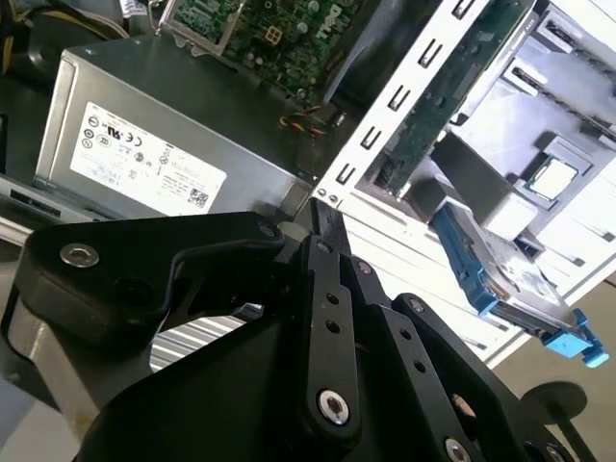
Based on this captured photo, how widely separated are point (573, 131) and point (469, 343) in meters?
0.289

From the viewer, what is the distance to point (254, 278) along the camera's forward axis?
0.108 meters

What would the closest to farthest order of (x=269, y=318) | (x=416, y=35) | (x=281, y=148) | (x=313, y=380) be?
1. (x=313, y=380)
2. (x=269, y=318)
3. (x=416, y=35)
4. (x=281, y=148)

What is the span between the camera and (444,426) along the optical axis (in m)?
0.067

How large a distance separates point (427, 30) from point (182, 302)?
148mm

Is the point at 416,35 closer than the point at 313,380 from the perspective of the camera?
No

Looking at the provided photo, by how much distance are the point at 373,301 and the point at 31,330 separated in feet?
0.257

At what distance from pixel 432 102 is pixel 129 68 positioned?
216 mm

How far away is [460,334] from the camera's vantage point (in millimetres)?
493

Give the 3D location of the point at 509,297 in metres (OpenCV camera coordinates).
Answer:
(0.144, 0.048, 0.269)

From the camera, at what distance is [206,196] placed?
0.720ft

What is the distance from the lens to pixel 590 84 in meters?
0.323

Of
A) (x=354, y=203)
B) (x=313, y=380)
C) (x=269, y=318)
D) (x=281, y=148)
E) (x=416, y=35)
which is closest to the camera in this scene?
(x=313, y=380)

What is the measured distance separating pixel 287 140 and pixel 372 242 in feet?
0.655

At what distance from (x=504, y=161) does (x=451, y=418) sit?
0.348m

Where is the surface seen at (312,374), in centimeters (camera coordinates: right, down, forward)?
(0.1, 2.5, 6.6)

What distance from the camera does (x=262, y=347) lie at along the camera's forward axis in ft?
0.254

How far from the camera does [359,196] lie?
39.0 cm

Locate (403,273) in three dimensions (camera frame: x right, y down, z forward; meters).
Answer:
(0.112, 0.050, 0.441)

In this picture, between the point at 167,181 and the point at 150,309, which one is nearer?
the point at 150,309

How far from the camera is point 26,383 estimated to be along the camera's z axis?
7.4cm

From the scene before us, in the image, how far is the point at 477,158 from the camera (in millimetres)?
295

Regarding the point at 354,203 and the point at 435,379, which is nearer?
the point at 435,379
